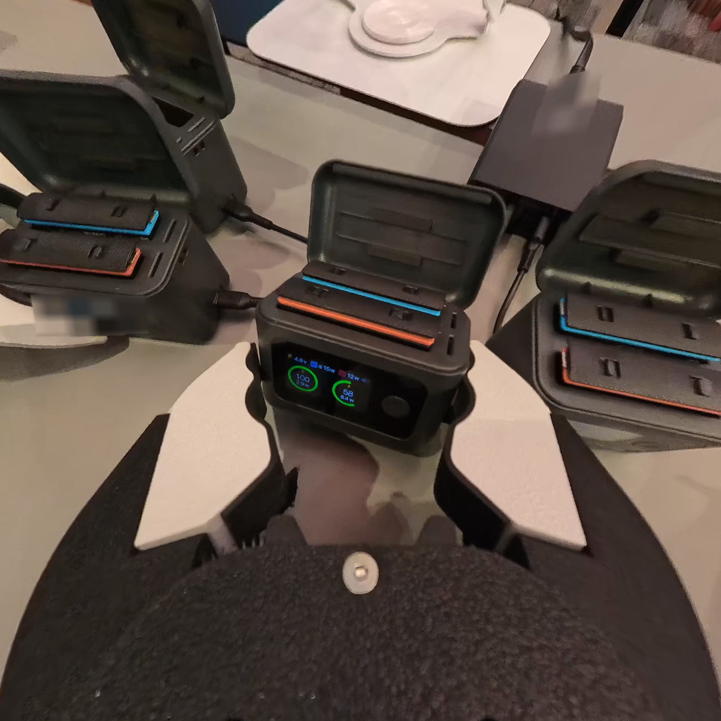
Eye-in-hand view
how far away is the thin dark brown strip seen at x=406, y=112 from the camera in this shot
Use meters. Reply in plain English. -> Roughly 0.231 m from the viewpoint.
In this image, is the low round white disc seen at x=398, y=27 over 0.41 m away from the camera? (yes/no) -> no
How far away from the viewer does the surface at x=249, y=576 sit? Use meters. Reply in plain English. -> Approximately 0.049 m.
Give the depth of the surface at x=207, y=224 relative to the camera. Use meters. Reply in plain English. -> Approximately 0.183 m.
I'd like to know which is nearer the camera: the surface at x=142, y=443 or the surface at x=314, y=326. Reply in plain English. -> The surface at x=142, y=443 is in front.
